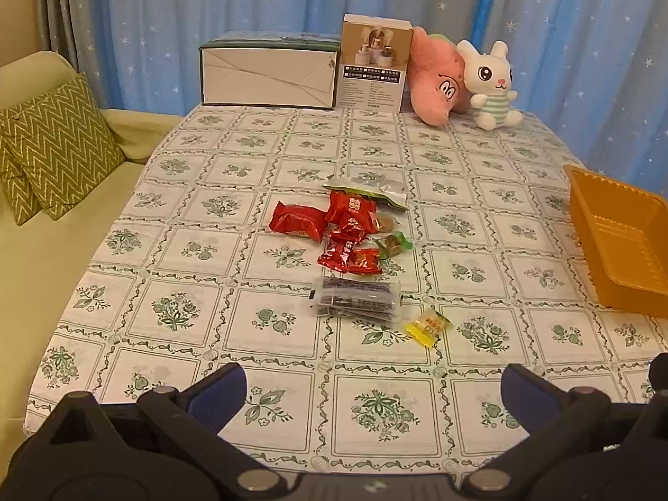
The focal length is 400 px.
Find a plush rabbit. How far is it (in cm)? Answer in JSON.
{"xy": [488, 76], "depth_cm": 68.6}
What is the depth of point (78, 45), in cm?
95.8
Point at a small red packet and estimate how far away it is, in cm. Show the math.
Location: (300, 221)
Opposite edges: (273, 214), (326, 227)
Size in pixels = √((326 − 273)² + (227 − 214)²) = 55 px
Physical size ≈ 6.3 cm
Depth = focal length × physical size ÷ size in pixels = 400 × 6.3 ÷ 55 = 45.8 cm
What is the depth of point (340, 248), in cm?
42.0
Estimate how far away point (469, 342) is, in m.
0.369
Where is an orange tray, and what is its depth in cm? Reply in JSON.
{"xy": [647, 267], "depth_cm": 50.2}
